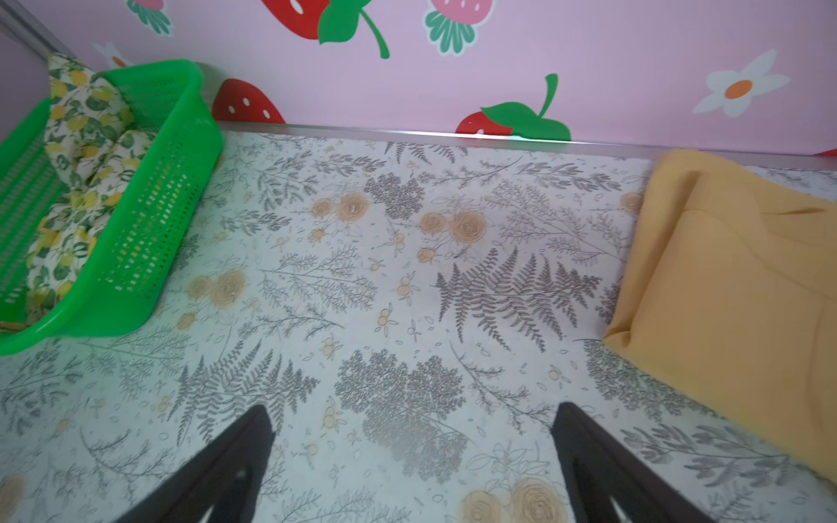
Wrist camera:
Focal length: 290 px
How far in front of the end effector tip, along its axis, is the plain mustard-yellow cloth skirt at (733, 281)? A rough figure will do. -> 0.14 metres in the pointing direction.
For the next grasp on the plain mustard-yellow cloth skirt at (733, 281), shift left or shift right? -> It's right for the plain mustard-yellow cloth skirt at (733, 281).
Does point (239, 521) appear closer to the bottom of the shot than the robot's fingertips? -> Yes.
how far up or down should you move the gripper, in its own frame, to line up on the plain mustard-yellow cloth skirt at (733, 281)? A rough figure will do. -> The TCP, moving up or down in the end effector's frame to center on the plain mustard-yellow cloth skirt at (733, 281), needs to go 0.04 metres down.
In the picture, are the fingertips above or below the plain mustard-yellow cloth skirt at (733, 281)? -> The fingertips appear below the plain mustard-yellow cloth skirt at (733, 281) in the picture.
